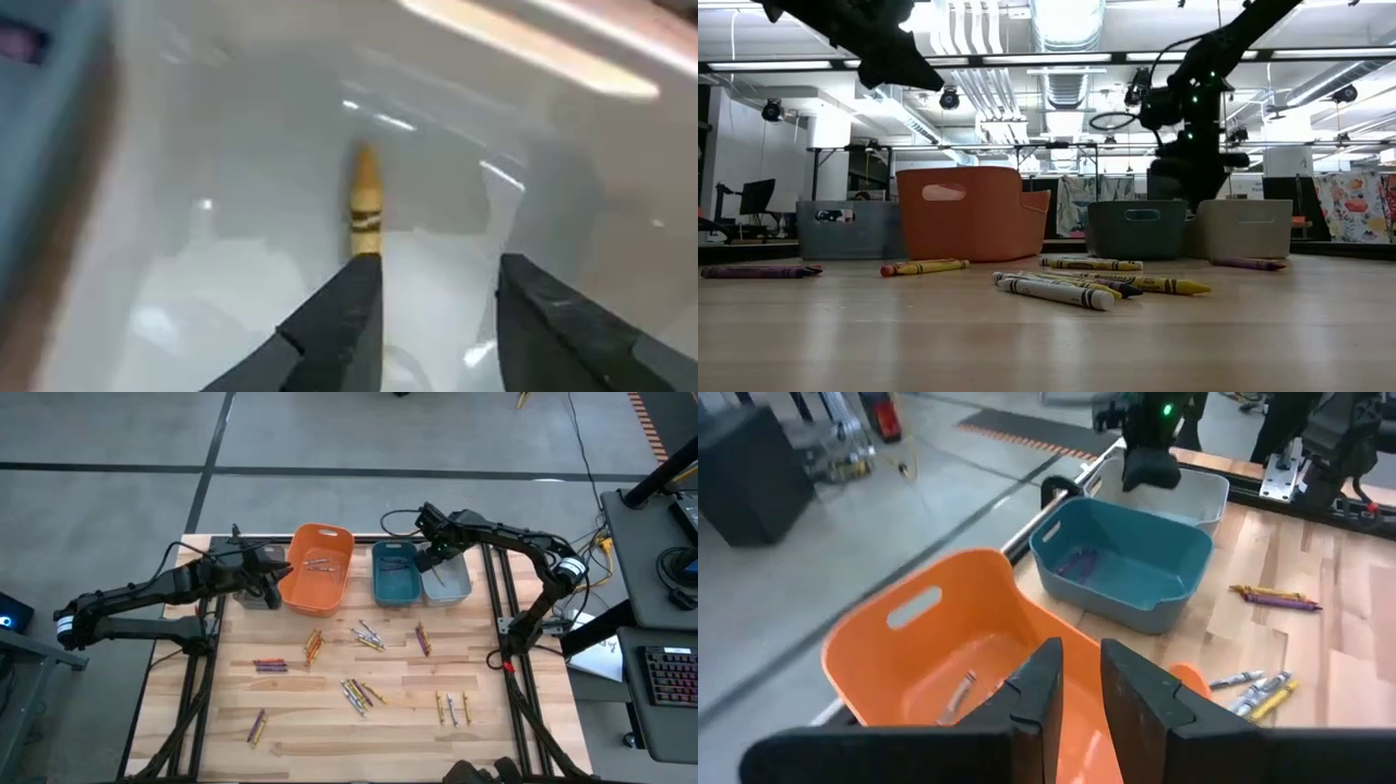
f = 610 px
gripper has to go right for the yellow crayon at <363, 203>? True or false?
False
If the end effector travels 1 in straight along where it's pointed, does it stop short of the yellow crayon at <363, 203>? True or false?
True
